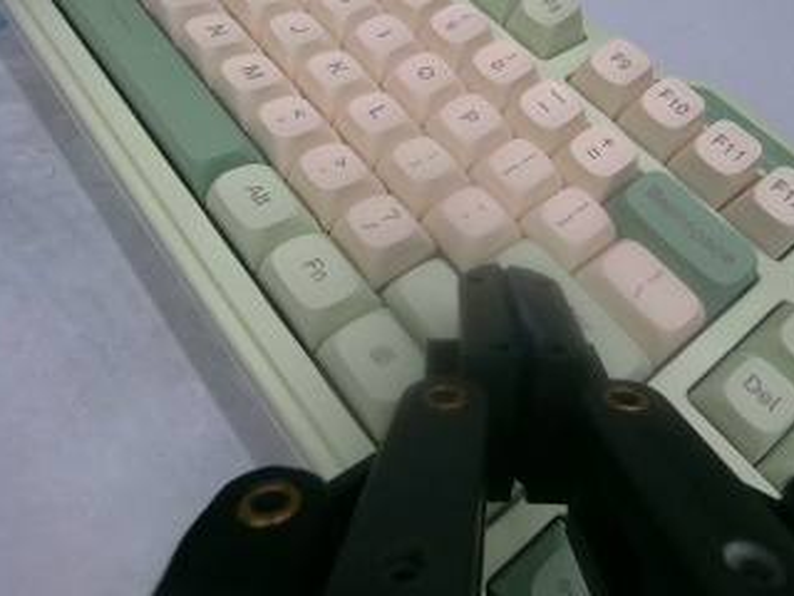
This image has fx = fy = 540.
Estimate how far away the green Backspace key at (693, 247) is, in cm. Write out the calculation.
Actual size ≈ 3.6 cm
Opposite edges: (629, 185), (741, 294)
Size in pixels = √((741 - 629)² + (294 - 185)²) = 156 px
Depth = focal length × actual size / size in pixels = 540 × 3.6 / 156 = 12.5 cm
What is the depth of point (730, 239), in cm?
12.4
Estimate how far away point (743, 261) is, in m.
0.122
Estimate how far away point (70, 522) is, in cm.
10.7
